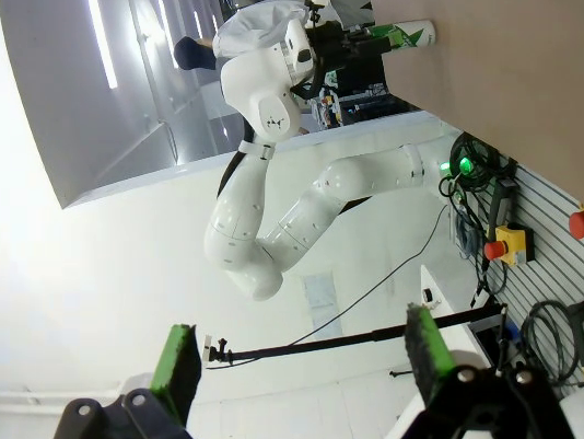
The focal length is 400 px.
Input: Pixel (366,309) closer than pixel (247,84)?
Output: no
Input: I'm trying to tell which is farther from the camera, pixel (97,27) or pixel (545,315).
Output: pixel (97,27)
Input: Check if pixel (162,273) is closer to camera than pixel (501,253).
Output: no
Input: Judge whether pixel (183,229) lies more than 0.95 meters away from the camera.
Output: yes
Input: Between pixel (366,309) and pixel (247,84), what's the distance in m?
Output: 1.97 meters
